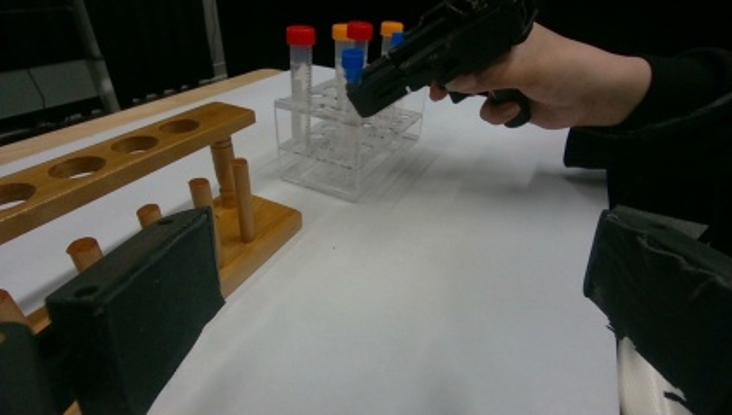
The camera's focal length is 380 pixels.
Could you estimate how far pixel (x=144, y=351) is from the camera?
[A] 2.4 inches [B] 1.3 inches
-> A
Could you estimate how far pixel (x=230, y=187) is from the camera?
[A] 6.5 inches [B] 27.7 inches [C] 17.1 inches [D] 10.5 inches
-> D
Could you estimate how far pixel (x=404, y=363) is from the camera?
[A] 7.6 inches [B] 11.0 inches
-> A
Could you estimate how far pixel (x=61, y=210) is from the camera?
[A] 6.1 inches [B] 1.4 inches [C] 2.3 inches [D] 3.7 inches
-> A
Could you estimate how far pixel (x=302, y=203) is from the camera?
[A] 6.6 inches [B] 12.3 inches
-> B
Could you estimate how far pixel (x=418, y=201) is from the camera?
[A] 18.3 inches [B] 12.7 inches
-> B
